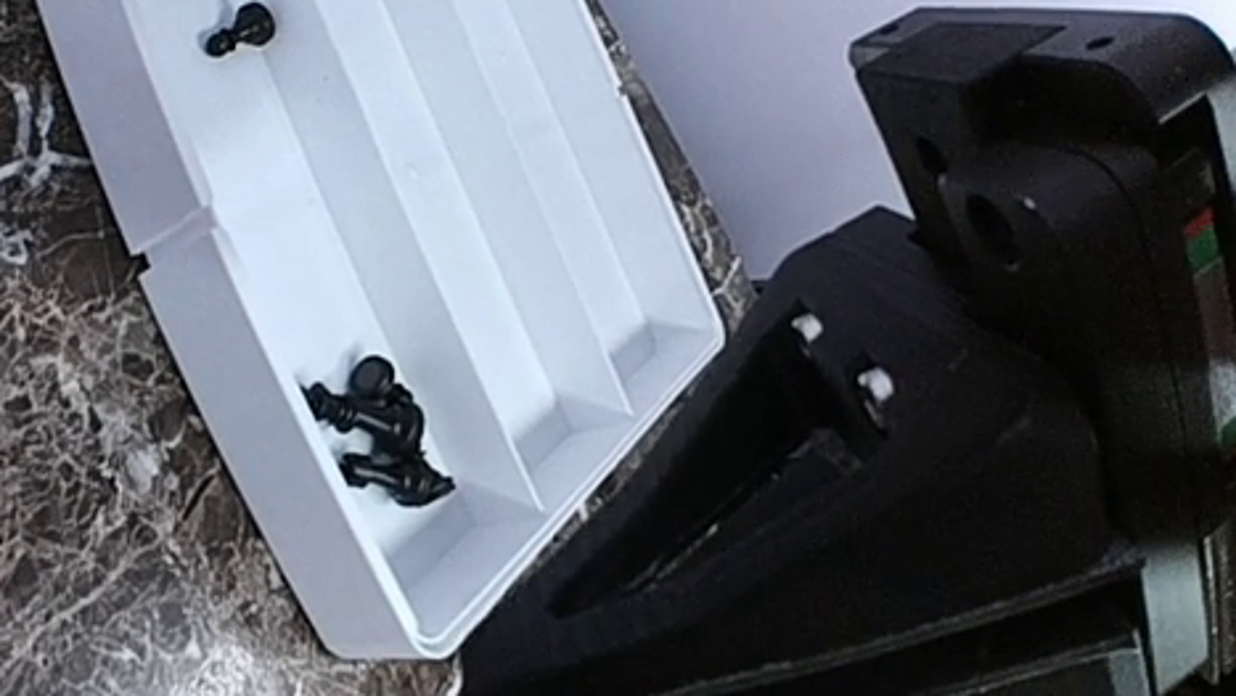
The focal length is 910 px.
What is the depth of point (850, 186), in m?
0.618
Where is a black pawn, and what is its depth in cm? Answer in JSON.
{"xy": [252, 22], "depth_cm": 28.5}
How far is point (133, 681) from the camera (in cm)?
20.7
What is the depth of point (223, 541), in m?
0.244
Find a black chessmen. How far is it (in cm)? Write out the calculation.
Pixel: (377, 406)
Endpoints: (349, 375), (412, 506)
Size in pixels = √((412 − 349)² + (506 − 375)²) = 145 px
Real size ≈ 4.7 cm
Depth = focal length × real size / size in pixels = 910 × 4.7 / 145 = 29.5 cm
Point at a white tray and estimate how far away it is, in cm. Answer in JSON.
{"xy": [464, 136], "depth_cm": 36.6}
